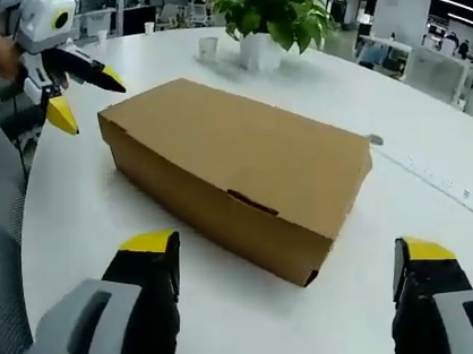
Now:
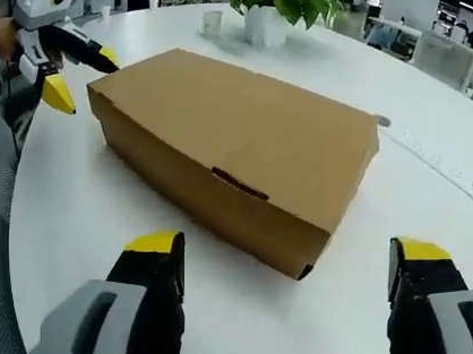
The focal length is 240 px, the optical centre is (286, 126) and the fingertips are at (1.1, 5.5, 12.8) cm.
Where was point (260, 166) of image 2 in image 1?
[265, 188]
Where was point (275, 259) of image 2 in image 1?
[281, 269]
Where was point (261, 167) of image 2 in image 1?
[266, 188]
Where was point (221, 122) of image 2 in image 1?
[228, 149]
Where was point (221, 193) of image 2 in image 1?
[232, 210]
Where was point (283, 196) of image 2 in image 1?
[288, 211]
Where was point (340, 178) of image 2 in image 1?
[336, 194]
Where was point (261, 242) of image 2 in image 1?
[268, 253]
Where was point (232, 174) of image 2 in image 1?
[245, 195]
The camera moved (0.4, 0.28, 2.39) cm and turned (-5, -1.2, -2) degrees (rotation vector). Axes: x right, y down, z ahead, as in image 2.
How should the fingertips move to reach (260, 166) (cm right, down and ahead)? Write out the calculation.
In image 1: (265, 188)
Lens distortion: too large to triangulate
Depth ≈ 15.1 cm
Right of the camera = (x - centre x) * depth / focal length = (260 - 286) * 15.1 / 240 = -1.6 cm
Down from the camera = (y - centre y) * depth / focal length = (166 - 126) * 15.1 / 240 = 2.5 cm
Offset = (right, down, depth) - fingertips = (-1.6, 2.5, 15.1) - (1.1, 5.5, 12.8) = (-2.7, -3.0, 2.3) cm
Would closing now pinch that exact spot? no
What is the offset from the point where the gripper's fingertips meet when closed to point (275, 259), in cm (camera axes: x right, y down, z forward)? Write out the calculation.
In image 1: (281, 269)
Lens distortion: too large to triangulate
Depth ≈ 16.6 cm
Right of the camera ≈ -0.9 cm
Down from the camera ≈ 10.4 cm
Offset = (right, down, depth) - fingertips = (-0.9, 10.4, 16.6) - (1.1, 5.5, 12.8) = (-2.0, 4.9, 3.8) cm
Would closing now pinch that exact spot? no
